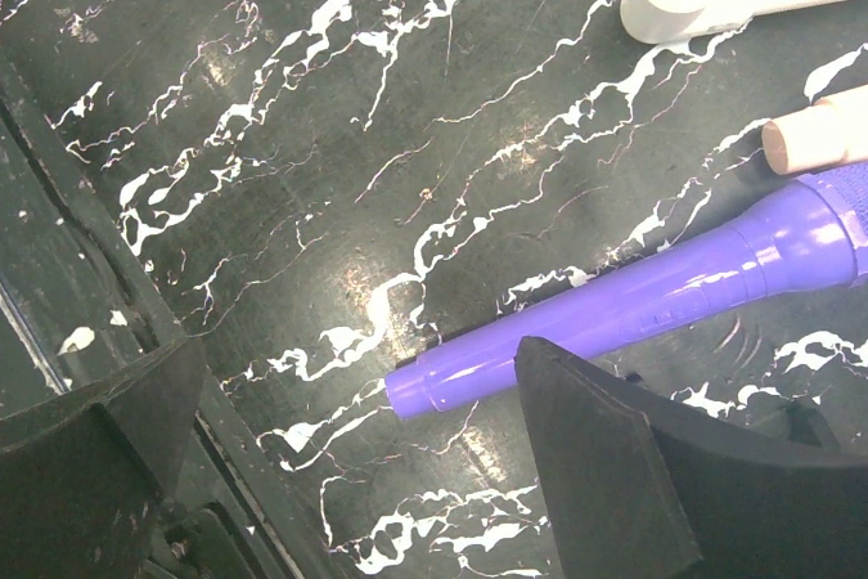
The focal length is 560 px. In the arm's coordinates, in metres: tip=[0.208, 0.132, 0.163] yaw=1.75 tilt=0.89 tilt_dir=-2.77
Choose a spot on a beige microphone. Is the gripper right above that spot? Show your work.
Beige microphone: at (851, 129)
Going straight down, the gripper lands at: (428, 310)
Gap right in the picture ≈ 0.179 m
Gap up in the picture ≈ 0.077 m
Picture right, in the arm's axes = (cos(yaw), sin(yaw)) = (cos(1.75), sin(1.75)) = (-0.178, 0.984)
Picture up, in the arm's axes = (-sin(yaw), cos(yaw)) = (-0.984, -0.178)
Move = gap right · picture right + gap up · picture up = 0.179 · (-0.178, 0.984) + 0.077 · (-0.984, -0.178) = (-0.108, 0.162) m
New position = tip + move = (0.208, 0.132) + (-0.108, 0.162) = (0.100, 0.294) m
Distance to move = √((-0.108)² + 0.162²) = 0.195 m
Lined up (within 0.02 m)? 0.195 ≥ 0.02, so no
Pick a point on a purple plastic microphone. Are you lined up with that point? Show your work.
Purple plastic microphone: at (821, 234)
Going straight down, the gripper lands at: (428, 310)
Gap right in the picture ≈ 0.159 m
Gap up in the picture ≈ 0.033 m
Picture right, in the arm's axes = (cos(yaw), sin(yaw)) = (cos(1.75), sin(1.75)) = (-0.178, 0.984)
Picture up, in the arm's axes = (-sin(yaw), cos(yaw)) = (-0.984, -0.178)
Move = gap right · picture right + gap up · picture up = 0.159 · (-0.178, 0.984) + 0.033 · (-0.984, -0.178) = (-0.061, 0.151) m
New position = tip + move = (0.208, 0.132) + (-0.061, 0.151) = (0.147, 0.283) m
Distance to move = √((-0.061)² + 0.151²) = 0.163 m
Lined up (within 0.02 m)? 0.163 ≥ 0.02, so no
